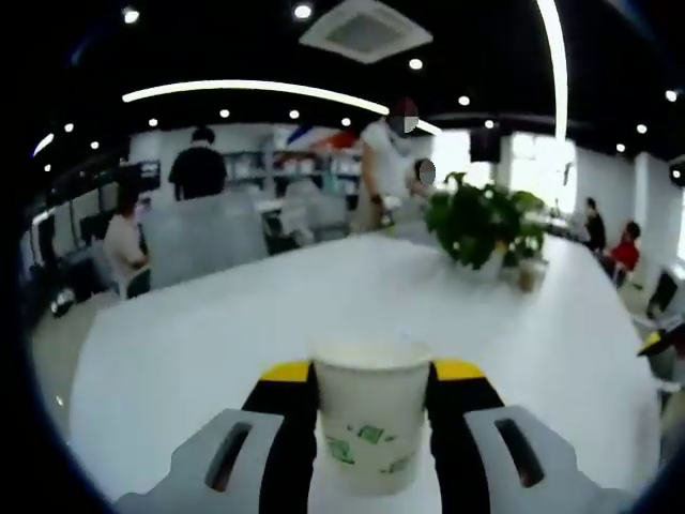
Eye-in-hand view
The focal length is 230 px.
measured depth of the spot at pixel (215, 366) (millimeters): 291
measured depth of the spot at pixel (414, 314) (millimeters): 473
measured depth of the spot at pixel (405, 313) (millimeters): 476
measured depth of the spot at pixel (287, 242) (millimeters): 2442
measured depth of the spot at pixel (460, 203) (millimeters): 496
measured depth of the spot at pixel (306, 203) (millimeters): 2413
